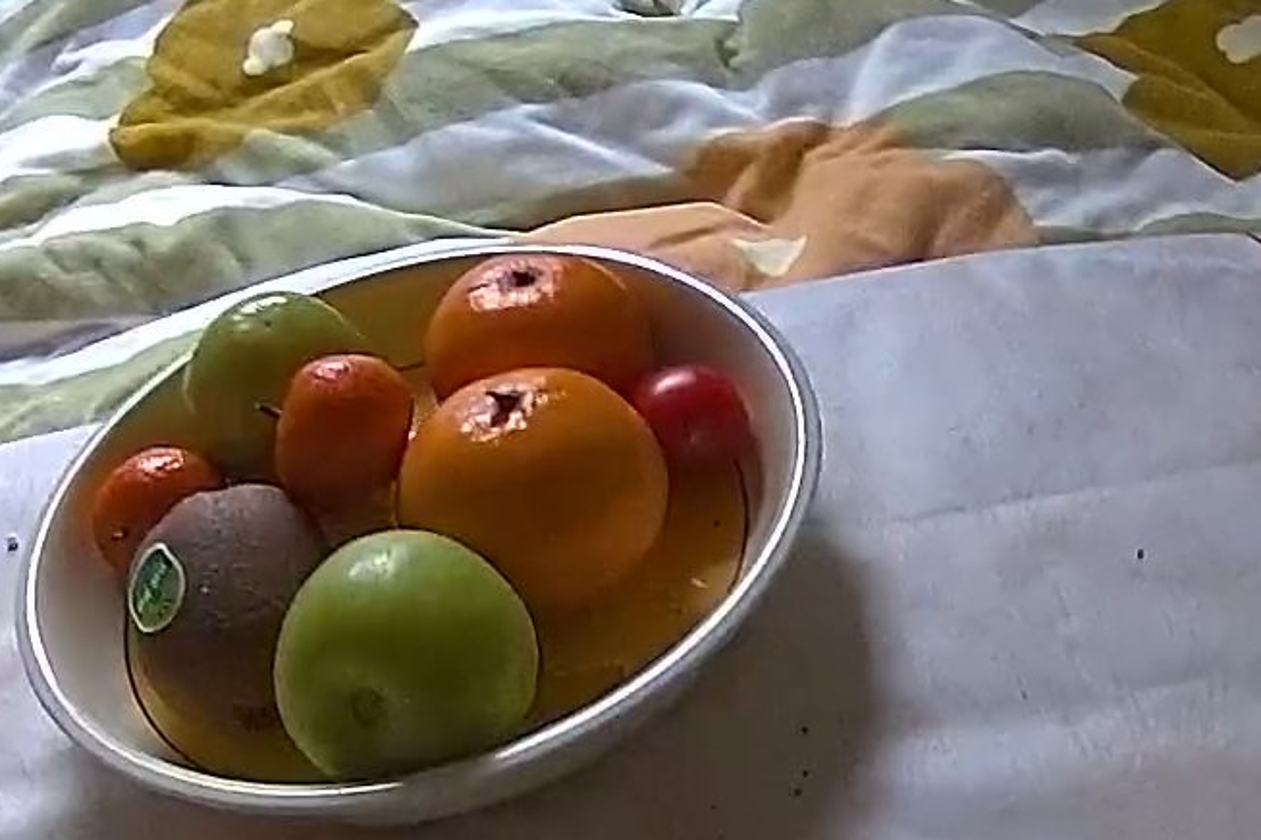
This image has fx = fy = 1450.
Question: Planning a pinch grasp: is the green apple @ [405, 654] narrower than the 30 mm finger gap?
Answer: No.

